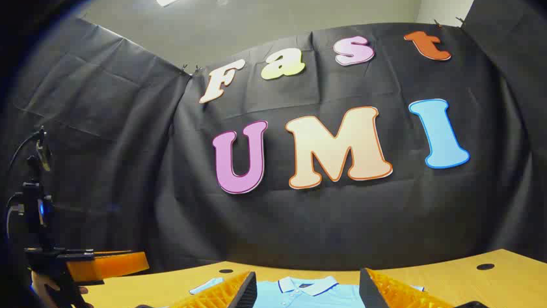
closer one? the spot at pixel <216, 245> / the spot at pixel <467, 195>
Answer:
spot at pixel <467, 195>
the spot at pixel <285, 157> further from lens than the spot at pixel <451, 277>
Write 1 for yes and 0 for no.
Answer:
1
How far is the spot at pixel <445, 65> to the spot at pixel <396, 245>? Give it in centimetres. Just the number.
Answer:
93.3
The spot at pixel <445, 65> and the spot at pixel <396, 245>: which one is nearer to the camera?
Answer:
spot at pixel <396, 245>
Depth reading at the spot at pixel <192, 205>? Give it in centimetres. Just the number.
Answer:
89.4
